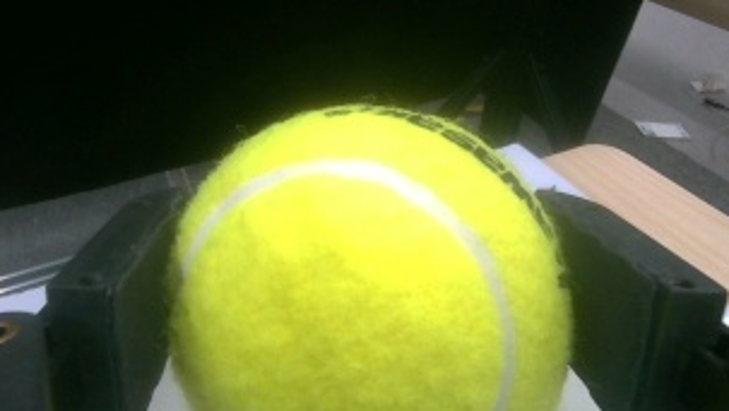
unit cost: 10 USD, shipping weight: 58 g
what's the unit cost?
The unit cost is 10 USD.
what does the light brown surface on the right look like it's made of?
Wood or wood-look laminate
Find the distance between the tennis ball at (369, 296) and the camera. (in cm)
~6.5 centimetres.
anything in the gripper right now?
Yes, a tennis ball is between the jaws.
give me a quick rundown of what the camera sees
A bright yellow-green tennis ball with a white curved seam and dark printing fills the middle of the view, between two dark gripper jaws. Behind it is a large black area, with a light wood-look surface on the right. Some grey floor with a few small bits on it shows at the upper right.
